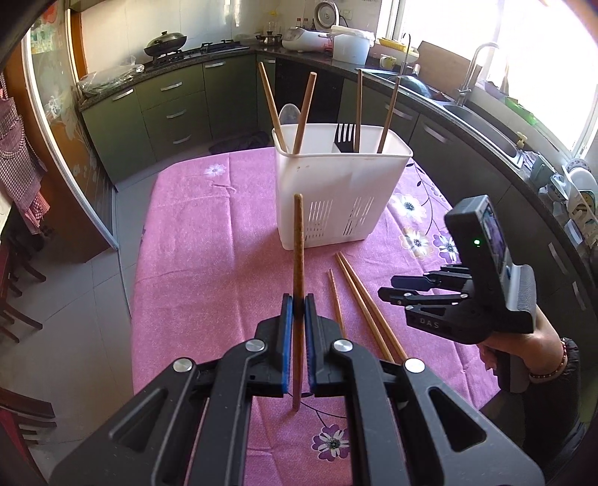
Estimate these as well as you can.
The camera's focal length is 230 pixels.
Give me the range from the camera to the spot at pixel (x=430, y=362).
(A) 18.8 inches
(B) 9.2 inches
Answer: (B)
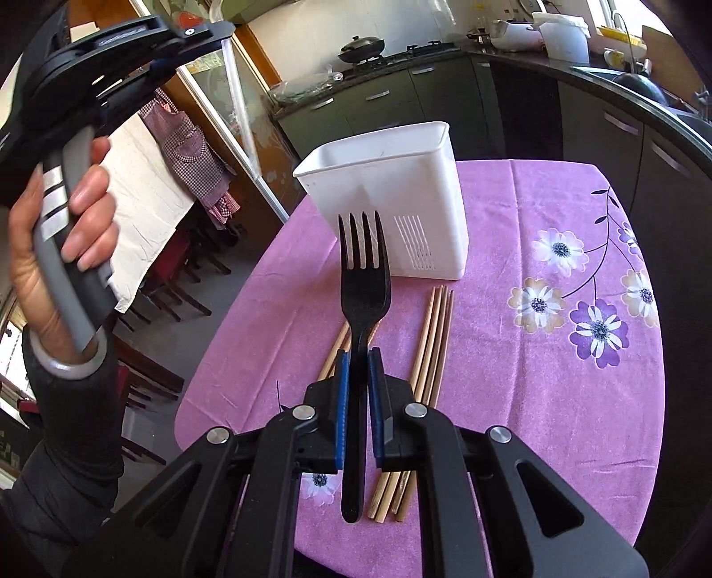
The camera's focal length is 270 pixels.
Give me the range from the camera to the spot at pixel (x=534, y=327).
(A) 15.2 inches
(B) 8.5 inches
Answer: (B)
